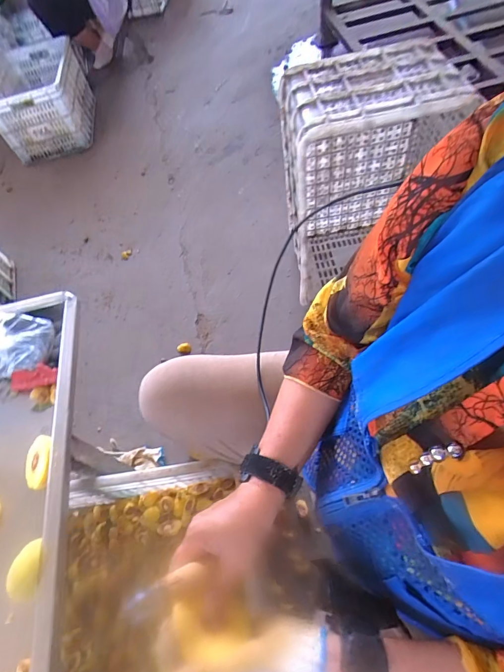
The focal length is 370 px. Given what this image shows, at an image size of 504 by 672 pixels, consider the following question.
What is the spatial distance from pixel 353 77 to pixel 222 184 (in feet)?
2.522

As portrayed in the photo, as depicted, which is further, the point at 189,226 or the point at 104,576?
the point at 189,226

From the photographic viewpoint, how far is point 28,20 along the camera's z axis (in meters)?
1.976

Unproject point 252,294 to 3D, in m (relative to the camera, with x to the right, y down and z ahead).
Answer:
(0.001, -0.135, 1.196)

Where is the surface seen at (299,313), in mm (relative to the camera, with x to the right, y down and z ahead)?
(145, -68, 1125)

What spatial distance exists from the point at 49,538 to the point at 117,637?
323mm

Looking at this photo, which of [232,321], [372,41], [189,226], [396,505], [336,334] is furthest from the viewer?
[372,41]

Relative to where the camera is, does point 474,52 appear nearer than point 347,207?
No

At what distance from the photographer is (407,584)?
0.992 feet

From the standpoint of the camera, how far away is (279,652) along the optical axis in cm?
29.0

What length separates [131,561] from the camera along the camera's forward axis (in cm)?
66.3

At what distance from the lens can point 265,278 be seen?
4.010 ft

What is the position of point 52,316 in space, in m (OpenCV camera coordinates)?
(-0.352, -0.034, 0.654)

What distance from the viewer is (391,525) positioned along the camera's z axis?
0.295 meters

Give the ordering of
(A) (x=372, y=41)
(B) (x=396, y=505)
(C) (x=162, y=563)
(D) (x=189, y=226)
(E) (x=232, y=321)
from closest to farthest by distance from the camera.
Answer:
1. (B) (x=396, y=505)
2. (C) (x=162, y=563)
3. (E) (x=232, y=321)
4. (D) (x=189, y=226)
5. (A) (x=372, y=41)

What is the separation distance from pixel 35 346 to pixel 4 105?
150.6 centimetres

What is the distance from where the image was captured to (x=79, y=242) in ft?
4.551

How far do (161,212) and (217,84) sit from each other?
113.6cm

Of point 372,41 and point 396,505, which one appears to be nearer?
point 396,505

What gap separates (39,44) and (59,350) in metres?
2.191

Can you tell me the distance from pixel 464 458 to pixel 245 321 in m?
0.938

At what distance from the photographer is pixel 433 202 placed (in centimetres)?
23.0

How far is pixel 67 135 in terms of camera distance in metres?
1.705
